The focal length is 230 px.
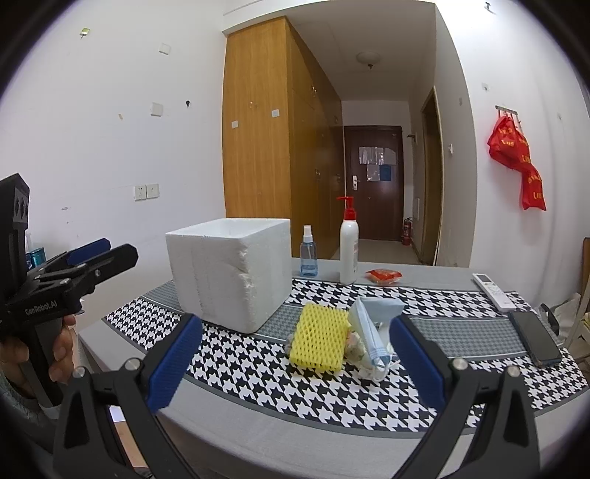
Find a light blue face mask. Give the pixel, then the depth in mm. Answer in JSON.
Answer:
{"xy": [369, 339], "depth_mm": 227}

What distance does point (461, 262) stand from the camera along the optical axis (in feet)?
4.246

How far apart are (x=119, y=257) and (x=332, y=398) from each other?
25.1 cm

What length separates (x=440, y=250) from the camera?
6.016ft

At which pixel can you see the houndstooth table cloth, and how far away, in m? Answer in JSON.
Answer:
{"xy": [236, 354], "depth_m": 0.296}

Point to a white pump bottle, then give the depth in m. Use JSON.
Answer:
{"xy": [349, 245], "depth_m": 0.484}

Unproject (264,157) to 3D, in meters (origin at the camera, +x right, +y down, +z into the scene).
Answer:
(-0.227, -0.685, 1.557)

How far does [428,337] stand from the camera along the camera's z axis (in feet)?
0.969

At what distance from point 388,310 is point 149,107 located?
1522mm

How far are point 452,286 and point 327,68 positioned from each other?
9.754ft

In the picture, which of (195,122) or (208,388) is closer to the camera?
(208,388)

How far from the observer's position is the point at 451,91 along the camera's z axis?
1.091 meters

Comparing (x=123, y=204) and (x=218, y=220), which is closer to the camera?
(x=218, y=220)

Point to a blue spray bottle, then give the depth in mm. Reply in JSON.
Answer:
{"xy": [309, 252], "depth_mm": 557}

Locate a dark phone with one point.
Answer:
(535,337)

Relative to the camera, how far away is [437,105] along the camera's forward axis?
148.8 cm

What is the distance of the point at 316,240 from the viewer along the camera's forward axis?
229.6 cm

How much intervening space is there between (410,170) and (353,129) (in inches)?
47.87

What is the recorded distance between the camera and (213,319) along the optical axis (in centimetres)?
36.5

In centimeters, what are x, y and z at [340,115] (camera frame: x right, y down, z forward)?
(76.5, -229.2, 327.9)

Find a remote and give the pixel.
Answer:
[494, 291]

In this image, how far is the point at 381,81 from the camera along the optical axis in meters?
2.384

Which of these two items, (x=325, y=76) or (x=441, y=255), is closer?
(x=441, y=255)
